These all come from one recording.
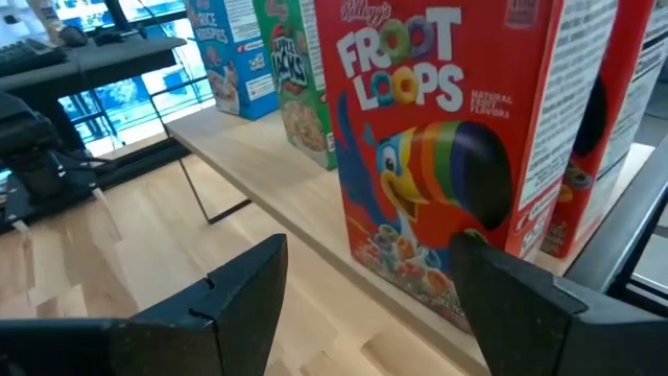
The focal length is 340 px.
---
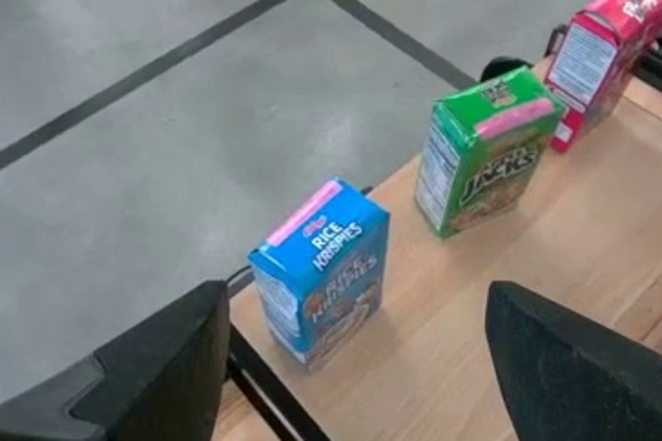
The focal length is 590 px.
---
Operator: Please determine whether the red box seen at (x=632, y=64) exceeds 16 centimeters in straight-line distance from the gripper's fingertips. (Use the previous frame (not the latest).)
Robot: no
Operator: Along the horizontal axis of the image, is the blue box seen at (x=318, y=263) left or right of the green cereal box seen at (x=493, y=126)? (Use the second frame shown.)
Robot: left
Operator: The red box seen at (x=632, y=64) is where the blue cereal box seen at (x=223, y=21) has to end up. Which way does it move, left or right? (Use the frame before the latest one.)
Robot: right
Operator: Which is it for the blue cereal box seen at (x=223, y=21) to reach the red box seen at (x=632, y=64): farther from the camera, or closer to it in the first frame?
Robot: closer
